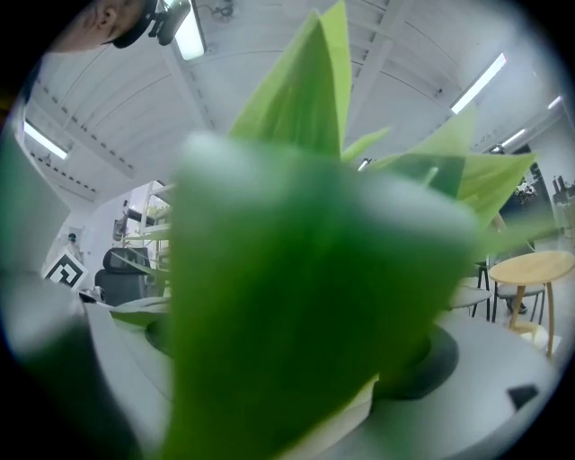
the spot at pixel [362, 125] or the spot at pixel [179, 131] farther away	The spot at pixel [362, 125].
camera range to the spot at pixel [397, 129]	1.75 metres.
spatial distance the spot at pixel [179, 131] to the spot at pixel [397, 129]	3.64 metres.
